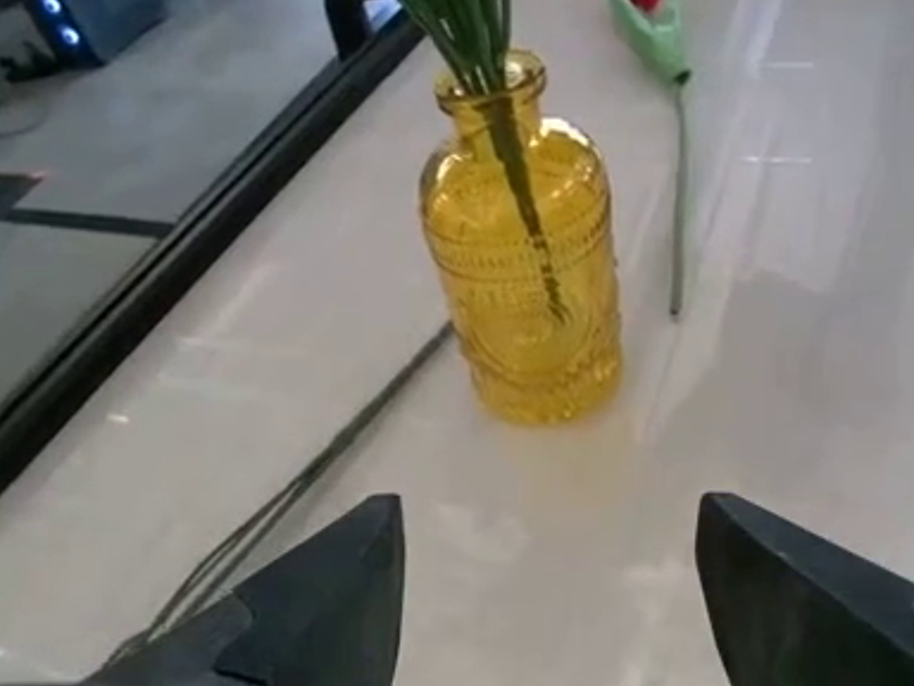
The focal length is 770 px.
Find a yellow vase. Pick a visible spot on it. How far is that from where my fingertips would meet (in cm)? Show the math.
Where the fingertips would meet: pixel (549, 532), depth ~ 11.0 cm
Yellow vase: pixel (522, 251), depth ~ 24.2 cm
Forward = object depth - fingertip depth = 24.2 - 11.0 = 13.2 cm
Right of the fingertips ~ 0.4 cm
Down from the fingertips ~ -6.5 cm
Distance = sqrt(forward**2 + right**2 + down**2) = sqrt(13.2**2 + 0.4**2 + (-6.5)**2) = 14.7 cm
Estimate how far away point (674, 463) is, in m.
0.282
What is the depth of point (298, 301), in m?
0.393
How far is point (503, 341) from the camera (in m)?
0.272
